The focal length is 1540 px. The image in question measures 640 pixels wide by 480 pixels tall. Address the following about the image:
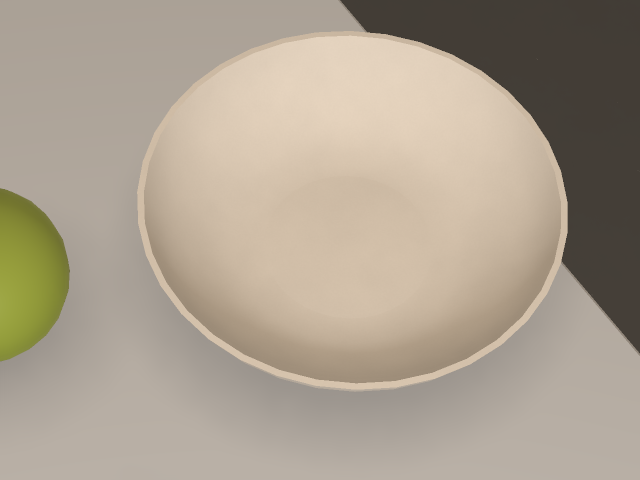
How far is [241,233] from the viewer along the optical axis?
2.418 feet

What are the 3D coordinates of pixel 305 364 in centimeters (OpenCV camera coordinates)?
(-0.6, 5.5, 68.6)

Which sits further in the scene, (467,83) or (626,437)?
(467,83)

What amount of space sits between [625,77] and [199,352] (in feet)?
4.40

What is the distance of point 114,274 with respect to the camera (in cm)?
72.7

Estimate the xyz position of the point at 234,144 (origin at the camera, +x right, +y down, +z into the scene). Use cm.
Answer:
(-4.2, -4.6, 75.0)

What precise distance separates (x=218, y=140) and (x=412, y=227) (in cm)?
10.3

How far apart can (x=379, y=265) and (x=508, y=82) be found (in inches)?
48.85

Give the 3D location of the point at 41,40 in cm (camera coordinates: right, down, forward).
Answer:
(-14.4, -10.4, 80.1)

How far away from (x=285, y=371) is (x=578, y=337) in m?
0.15

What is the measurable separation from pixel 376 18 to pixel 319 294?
1.30 meters

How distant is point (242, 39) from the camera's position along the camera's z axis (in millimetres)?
807

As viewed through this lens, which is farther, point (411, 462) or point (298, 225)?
point (298, 225)

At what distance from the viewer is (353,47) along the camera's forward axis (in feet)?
2.48

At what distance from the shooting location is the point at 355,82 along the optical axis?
764 millimetres

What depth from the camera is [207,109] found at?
0.74 m

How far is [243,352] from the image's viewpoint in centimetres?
67.2

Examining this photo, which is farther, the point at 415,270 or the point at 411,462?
the point at 415,270

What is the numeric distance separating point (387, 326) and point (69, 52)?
227 mm

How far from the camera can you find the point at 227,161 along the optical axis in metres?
0.75

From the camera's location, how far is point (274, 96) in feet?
2.49
